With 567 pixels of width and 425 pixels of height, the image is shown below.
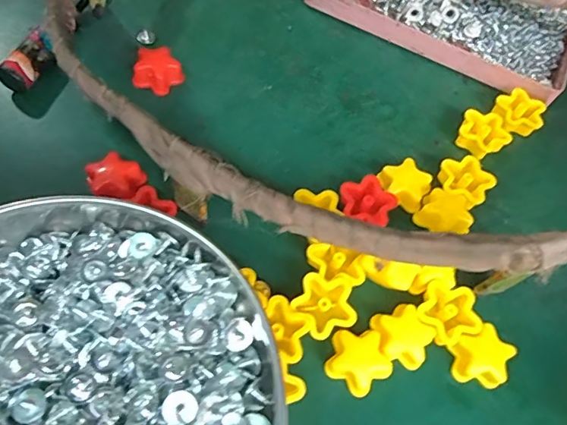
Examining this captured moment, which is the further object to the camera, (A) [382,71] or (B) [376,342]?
(A) [382,71]

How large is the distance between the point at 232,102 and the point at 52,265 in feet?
0.42

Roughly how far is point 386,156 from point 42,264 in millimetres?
170

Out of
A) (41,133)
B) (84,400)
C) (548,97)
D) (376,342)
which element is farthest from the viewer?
(548,97)

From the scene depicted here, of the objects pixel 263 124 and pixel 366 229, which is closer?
pixel 366 229

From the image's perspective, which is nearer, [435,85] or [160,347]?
[160,347]

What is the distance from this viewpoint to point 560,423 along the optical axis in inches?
7.48

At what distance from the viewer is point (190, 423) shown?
138 millimetres

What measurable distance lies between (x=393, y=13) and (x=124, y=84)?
0.17 m

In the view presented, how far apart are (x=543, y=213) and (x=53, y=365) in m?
0.23

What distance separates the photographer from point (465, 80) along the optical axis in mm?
275

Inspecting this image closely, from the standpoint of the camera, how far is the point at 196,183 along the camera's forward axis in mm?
173

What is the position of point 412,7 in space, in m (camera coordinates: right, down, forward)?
(0.081, -0.130, 0.290)

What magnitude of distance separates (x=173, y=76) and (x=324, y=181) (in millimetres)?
99

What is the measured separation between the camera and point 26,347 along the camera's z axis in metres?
0.15

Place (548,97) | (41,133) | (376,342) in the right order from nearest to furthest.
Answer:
(376,342) → (41,133) → (548,97)

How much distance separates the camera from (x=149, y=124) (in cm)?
17.2

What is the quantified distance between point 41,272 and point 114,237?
2.7 centimetres

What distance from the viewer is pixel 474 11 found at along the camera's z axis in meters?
0.29

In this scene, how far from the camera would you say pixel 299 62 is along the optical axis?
269 mm

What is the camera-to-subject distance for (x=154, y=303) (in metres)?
0.16

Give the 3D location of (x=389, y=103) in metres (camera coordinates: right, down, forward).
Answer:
(0.060, -0.062, 0.261)

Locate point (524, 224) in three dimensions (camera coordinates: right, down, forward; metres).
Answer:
(0.122, 0.006, 0.232)
